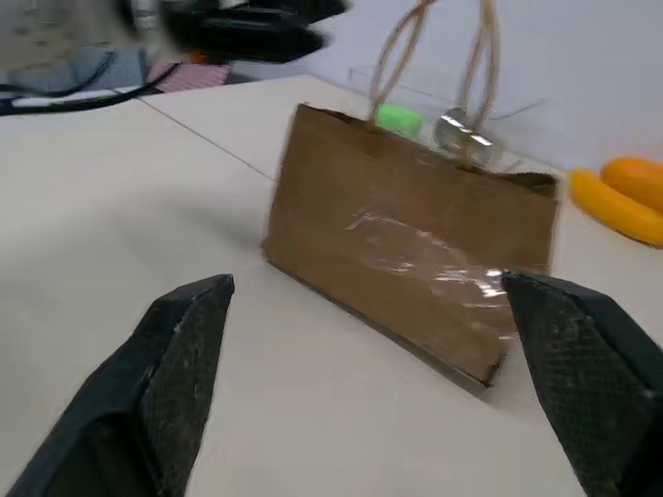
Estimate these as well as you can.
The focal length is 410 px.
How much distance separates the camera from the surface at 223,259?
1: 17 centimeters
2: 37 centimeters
2
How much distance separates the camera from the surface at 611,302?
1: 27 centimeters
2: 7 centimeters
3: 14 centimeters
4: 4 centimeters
2
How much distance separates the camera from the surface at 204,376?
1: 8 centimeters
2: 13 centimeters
1
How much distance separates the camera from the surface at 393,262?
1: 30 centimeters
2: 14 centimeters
1
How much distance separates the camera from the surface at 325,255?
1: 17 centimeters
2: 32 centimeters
2
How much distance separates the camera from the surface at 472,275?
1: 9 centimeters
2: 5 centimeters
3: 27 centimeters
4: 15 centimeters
3
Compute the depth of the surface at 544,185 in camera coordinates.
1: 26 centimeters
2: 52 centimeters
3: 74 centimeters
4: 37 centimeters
1
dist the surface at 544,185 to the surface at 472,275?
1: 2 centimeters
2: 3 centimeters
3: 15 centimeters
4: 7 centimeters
4
